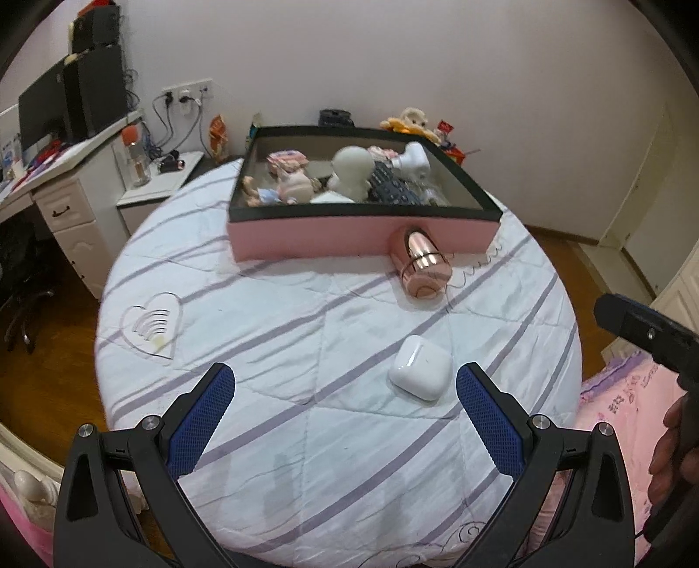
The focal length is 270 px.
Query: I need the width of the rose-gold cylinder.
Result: approximately 4.1 centimeters
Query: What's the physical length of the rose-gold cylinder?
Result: approximately 7.0 centimeters
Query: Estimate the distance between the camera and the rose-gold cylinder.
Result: approximately 21.9 centimeters
